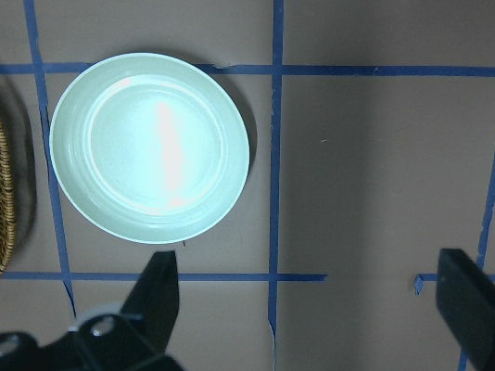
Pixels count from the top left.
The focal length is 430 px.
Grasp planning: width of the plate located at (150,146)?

The estimated width of the plate located at (150,146) is 20 centimeters.

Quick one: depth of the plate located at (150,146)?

From where the picture was taken, the plate located at (150,146) is about 45 centimeters away.

